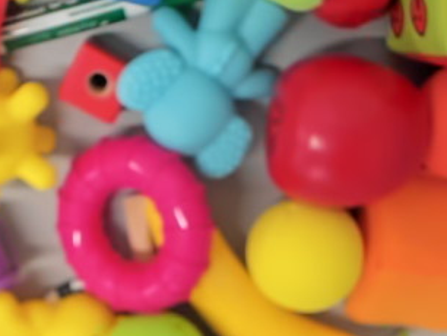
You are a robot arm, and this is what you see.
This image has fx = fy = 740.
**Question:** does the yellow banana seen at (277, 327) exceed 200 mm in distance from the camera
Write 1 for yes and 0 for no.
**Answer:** 1

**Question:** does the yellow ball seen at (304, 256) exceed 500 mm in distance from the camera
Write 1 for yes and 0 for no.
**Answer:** 0

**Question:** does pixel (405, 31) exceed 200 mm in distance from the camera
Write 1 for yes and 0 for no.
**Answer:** 1

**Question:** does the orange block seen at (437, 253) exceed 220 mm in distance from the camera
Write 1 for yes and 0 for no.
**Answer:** 1

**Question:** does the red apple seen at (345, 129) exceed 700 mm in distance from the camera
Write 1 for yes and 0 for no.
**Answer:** 0

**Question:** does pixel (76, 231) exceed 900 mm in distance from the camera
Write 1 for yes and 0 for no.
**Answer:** 0

